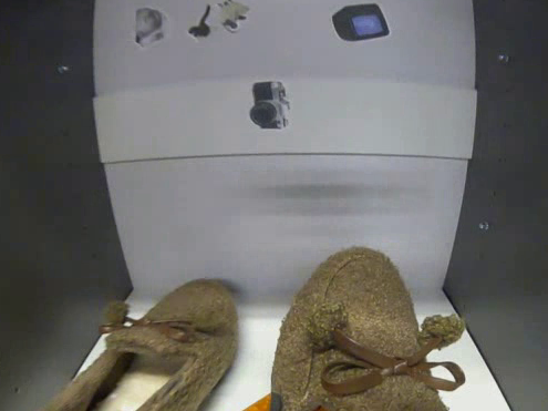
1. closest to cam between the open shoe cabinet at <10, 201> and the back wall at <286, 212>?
The open shoe cabinet.
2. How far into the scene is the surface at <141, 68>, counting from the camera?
11.1 inches.
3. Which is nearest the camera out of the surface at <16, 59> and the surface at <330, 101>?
The surface at <16, 59>.
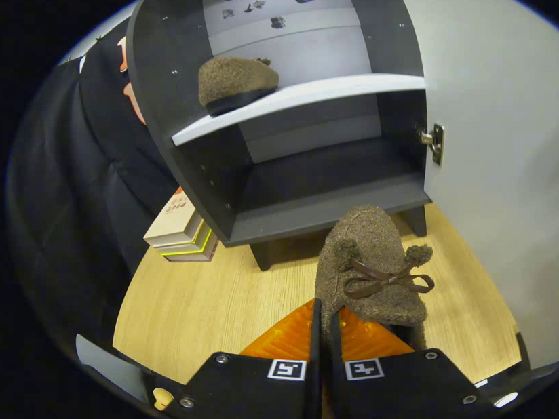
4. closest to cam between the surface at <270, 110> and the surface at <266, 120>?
The surface at <270, 110>.
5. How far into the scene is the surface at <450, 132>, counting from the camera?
6.5 inches.
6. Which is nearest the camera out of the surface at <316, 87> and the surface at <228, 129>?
The surface at <316, 87>.
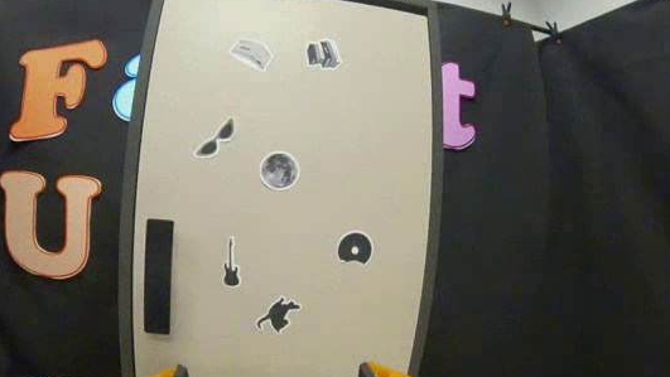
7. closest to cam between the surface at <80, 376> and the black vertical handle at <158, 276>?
The black vertical handle at <158, 276>.
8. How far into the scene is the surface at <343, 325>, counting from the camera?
16.8 inches.
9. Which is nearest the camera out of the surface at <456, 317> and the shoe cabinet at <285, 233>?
The shoe cabinet at <285, 233>.
